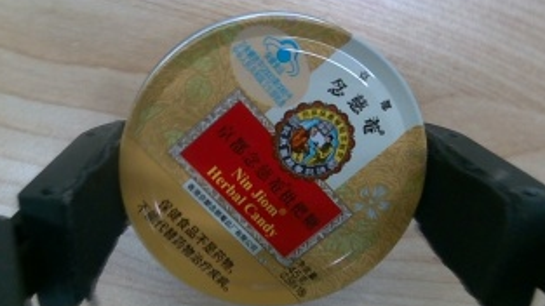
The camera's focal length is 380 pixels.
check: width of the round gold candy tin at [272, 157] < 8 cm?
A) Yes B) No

A

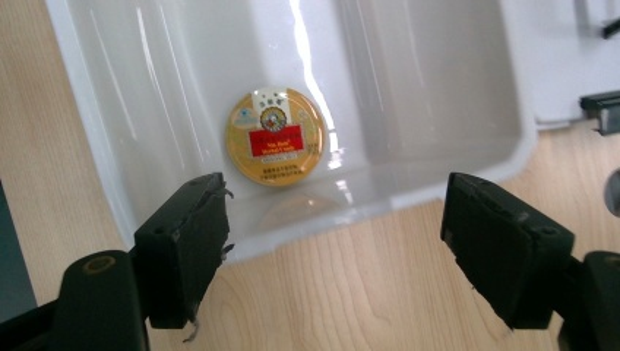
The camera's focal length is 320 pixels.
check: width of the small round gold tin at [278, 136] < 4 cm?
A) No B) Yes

A

